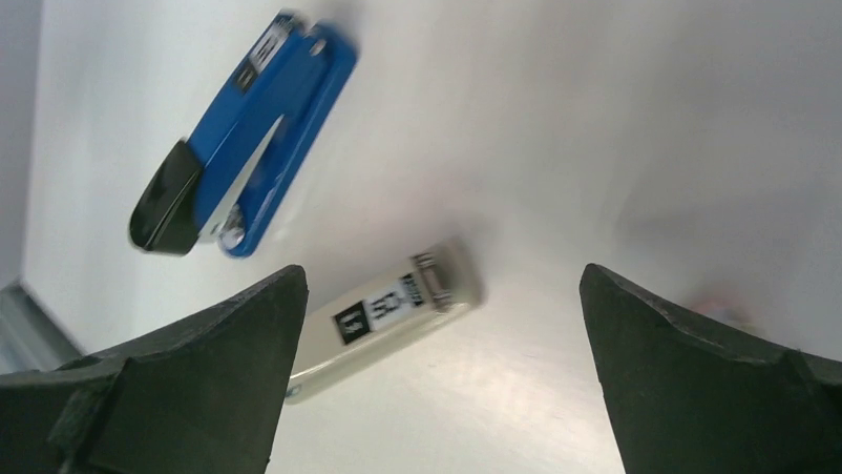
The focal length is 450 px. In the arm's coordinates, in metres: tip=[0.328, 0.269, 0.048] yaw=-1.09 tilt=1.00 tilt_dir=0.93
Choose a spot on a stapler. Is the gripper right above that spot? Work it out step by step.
Stapler: pixel (227, 171)
Where the gripper would land: (502, 261)
Error right in the image ≈ -0.134 m
Error up in the image ≈ 0.039 m
Image right, in the arm's axes = (cos(yaw), sin(yaw)) = (cos(-1.09), sin(-1.09)) = (0.462, -0.887)
Image up, in the arm's axes = (-sin(yaw), cos(yaw)) = (0.887, 0.462)
Move = error right * image right + error up * image up = -0.134 * (0.462, -0.887) + 0.039 * (0.887, 0.462) = (-0.027, 0.137) m
Target = tip + move = (0.328, 0.269) + (-0.027, 0.137) = (0.301, 0.406) m
Length of the move = sqrt((-0.027)^2 + 0.137^2) = 0.140 m
Lined up (within 0.02 m)? 0.140 >= 0.02, so no
